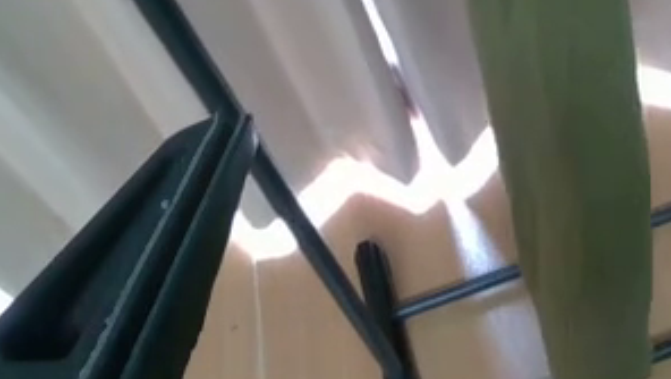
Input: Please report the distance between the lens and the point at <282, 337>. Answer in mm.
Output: 1025 millimetres
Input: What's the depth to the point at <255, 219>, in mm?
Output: 1111 millimetres
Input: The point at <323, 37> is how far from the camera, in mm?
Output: 879 millimetres
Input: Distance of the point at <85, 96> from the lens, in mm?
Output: 933 millimetres
